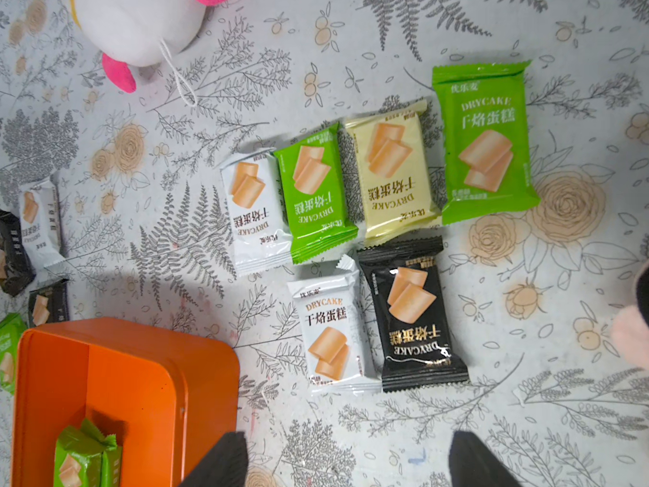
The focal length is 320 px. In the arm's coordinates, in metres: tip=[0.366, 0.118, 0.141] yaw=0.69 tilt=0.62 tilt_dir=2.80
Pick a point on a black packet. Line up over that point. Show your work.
Black packet: at (421, 360)
Where the gripper would land: (412, 365)
Offset right in the picture ≈ 0.005 m
Offset up in the picture ≈ 0.003 m
Picture right, in the arm's axes = (cos(yaw), sin(yaw)) = (cos(0.69), sin(0.69)) = (0.771, 0.637)
Picture up, in the arm's axes = (-sin(yaw), cos(yaw)) = (-0.637, 0.771)
Move = offset right × picture right + offset up × picture up = 0.005 × (0.771, 0.637) + 0.003 × (-0.637, 0.771) = (0.002, 0.005) m
Target = tip + move = (0.366, 0.118) + (0.002, 0.005) = (0.368, 0.123) m
Distance to move = √(0.002² + 0.005²) = 0.005 m
Lined up before moving (within 0.02 m)? 0.005 < 0.02, so yes
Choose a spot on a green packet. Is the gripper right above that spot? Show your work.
Green packet: at (481, 91)
Where the gripper would land: (412, 365)
Offset right in the picture ≈ 0.043 m
Offset up in the picture ≈ 0.149 m
Picture right, in the arm's axes = (cos(yaw), sin(yaw)) = (cos(0.69), sin(0.69)) = (0.771, 0.637)
Picture up, in the arm's axes = (-sin(yaw), cos(yaw)) = (-0.637, 0.771)
Move = offset right × picture right + offset up × picture up = 0.043 × (0.771, 0.637) + 0.149 × (-0.637, 0.771) = (-0.062, 0.142) m
Target = tip + move = (0.366, 0.118) + (-0.062, 0.142) = (0.304, 0.260) m
Distance to move = √((-0.062)² + 0.142²) = 0.155 m
Lined up (within 0.02 m)? 0.155 ≥ 0.02, so no
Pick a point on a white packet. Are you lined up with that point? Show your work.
White packet: at (261, 233)
Where the gripper would land: (412, 365)
Offset right in the picture ≈ -0.109 m
Offset up in the picture ≈ 0.081 m
Picture right, in the arm's axes = (cos(yaw), sin(yaw)) = (cos(0.69), sin(0.69)) = (0.771, 0.637)
Picture up, in the arm's axes = (-sin(yaw), cos(yaw)) = (-0.637, 0.771)
Move = offset right × picture right + offset up × picture up = -0.109 × (0.771, 0.637) + 0.081 × (-0.637, 0.771) = (-0.136, -0.007) m
Target = tip + move = (0.366, 0.118) + (-0.136, -0.007) = (0.230, 0.111) m
Distance to move = √((-0.136)² + (-0.007)²) = 0.136 m
Lined up (within 0.02 m)? 0.136 ≥ 0.02, so no
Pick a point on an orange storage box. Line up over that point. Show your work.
Orange storage box: at (149, 380)
Where the gripper would land: (412, 365)
Offset right in the picture ≈ -0.241 m
Offset up in the picture ≈ -0.036 m
Picture right, in the arm's axes = (cos(yaw), sin(yaw)) = (cos(0.69), sin(0.69)) = (0.771, 0.637)
Picture up, in the arm's axes = (-sin(yaw), cos(yaw)) = (-0.637, 0.771)
Move = offset right × picture right + offset up × picture up = -0.241 × (0.771, 0.637) + (-0.036) × (-0.637, 0.771) = (-0.163, -0.181) m
Target = tip + move = (0.366, 0.118) + (-0.163, -0.181) = (0.203, -0.063) m
Distance to move = √((-0.163)² + (-0.181)²) = 0.244 m
Lined up before moving (within 0.02 m)? 0.244 ≥ 0.02, so no
